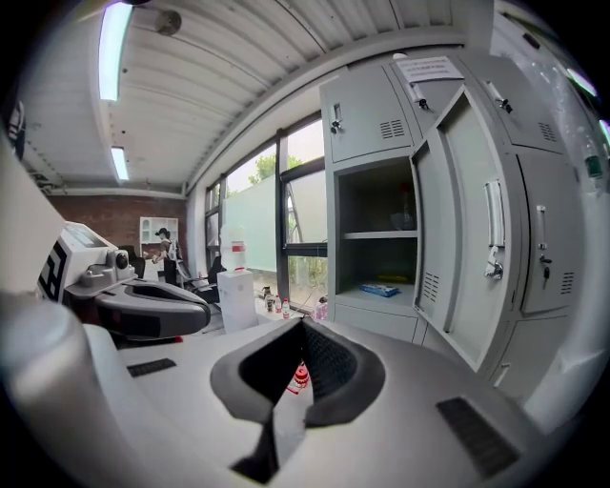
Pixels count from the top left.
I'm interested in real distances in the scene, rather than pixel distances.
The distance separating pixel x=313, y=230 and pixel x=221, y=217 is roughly 77in.
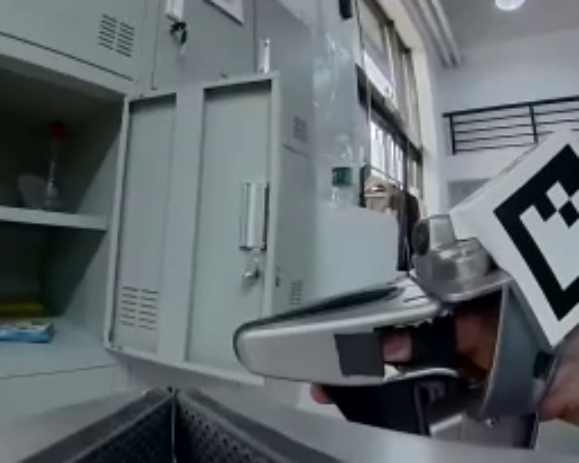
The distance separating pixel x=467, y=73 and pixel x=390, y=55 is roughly 86in.
